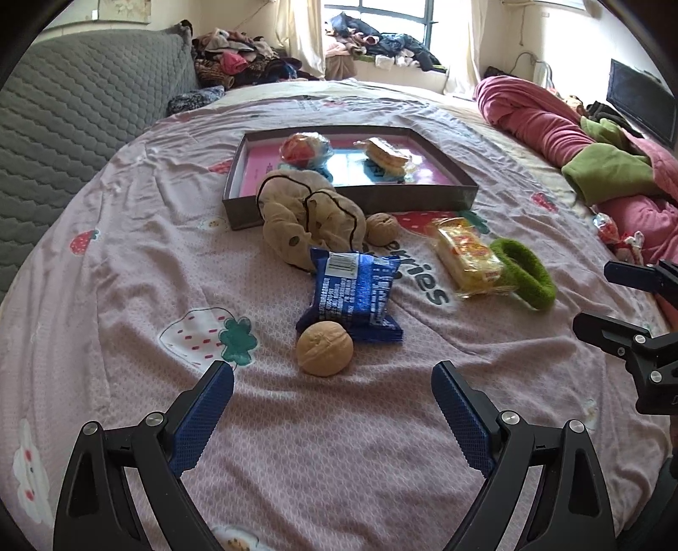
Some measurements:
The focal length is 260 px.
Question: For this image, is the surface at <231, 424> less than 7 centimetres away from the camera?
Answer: no

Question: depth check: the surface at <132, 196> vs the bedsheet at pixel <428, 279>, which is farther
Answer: surface at <132, 196>

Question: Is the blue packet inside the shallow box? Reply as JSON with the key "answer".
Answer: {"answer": "no"}

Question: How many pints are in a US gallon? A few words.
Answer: Eight pints

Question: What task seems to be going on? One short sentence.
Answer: The gripper seems to be sorting snacks and small items on a bed, perhaps into a shallow box.

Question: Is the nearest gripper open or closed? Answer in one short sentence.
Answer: The gripper is open.

